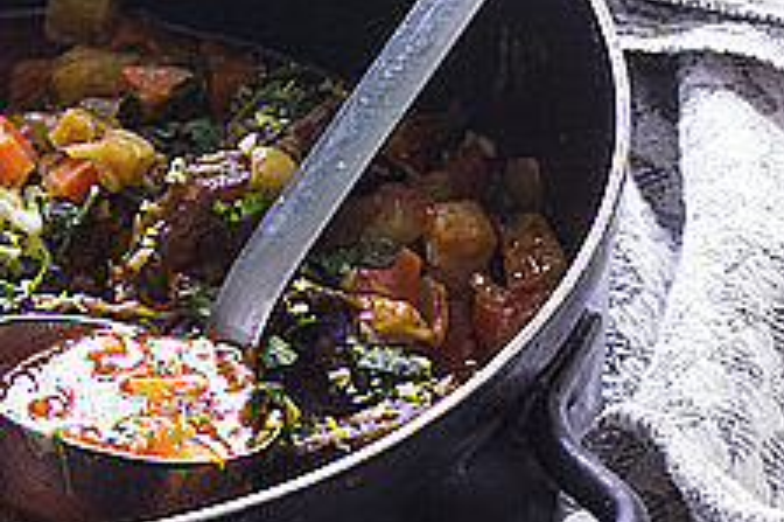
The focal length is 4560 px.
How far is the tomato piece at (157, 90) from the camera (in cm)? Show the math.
Edges: (121, 81), (192, 81)
True size ~ 2.2 cm
Size in pixels = 192 - 121 = 71 px
Depth = focal length * true size / size in pixels = 4560 * 2.2 / 71 = 141.3 cm
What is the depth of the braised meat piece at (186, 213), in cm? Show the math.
Edges: (137, 213), (259, 213)
True size ~ 3.5 cm
Size in pixels = 259 - 137 = 122 px
Depth = focal length * true size / size in pixels = 4560 * 3.5 / 122 = 130.8 cm
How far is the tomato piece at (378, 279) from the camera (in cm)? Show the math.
Edges: (344, 279), (422, 279)
True size ~ 2.2 cm
Size in pixels = 422 - 344 = 78 px
Depth = focal length * true size / size in pixels = 4560 * 2.2 / 78 = 128.6 cm
